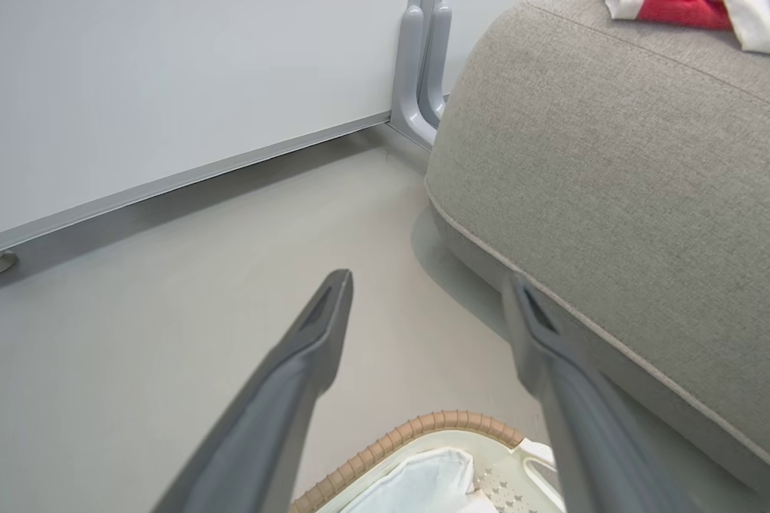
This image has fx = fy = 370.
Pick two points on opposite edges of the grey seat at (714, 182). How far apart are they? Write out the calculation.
Real size: about 31.9 cm
Edge pixels: (649, 409), (752, 54)
Size in the image = sqrt((752 - 649)^2 + (409 - 54)^2) = 370 px
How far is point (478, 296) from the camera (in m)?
0.508
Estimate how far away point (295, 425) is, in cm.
6.8
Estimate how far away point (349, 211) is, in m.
0.572
